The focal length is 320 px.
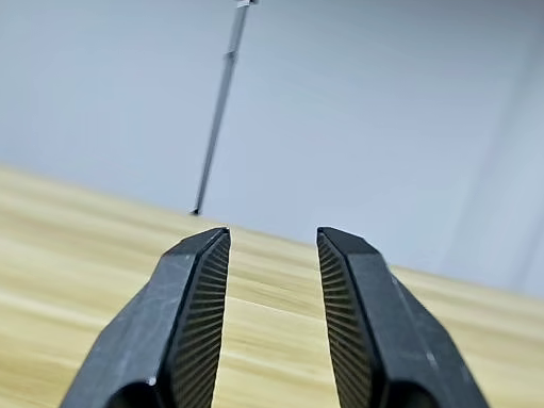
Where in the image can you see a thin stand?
(223,91)

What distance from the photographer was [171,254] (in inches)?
2.89

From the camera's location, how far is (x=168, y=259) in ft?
0.235

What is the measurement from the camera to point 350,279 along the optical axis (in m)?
0.066

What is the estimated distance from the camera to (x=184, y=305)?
0.061 meters

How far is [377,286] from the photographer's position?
0.063 m

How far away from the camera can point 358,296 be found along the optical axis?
6.2 centimetres

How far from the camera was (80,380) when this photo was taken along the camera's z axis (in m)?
0.053
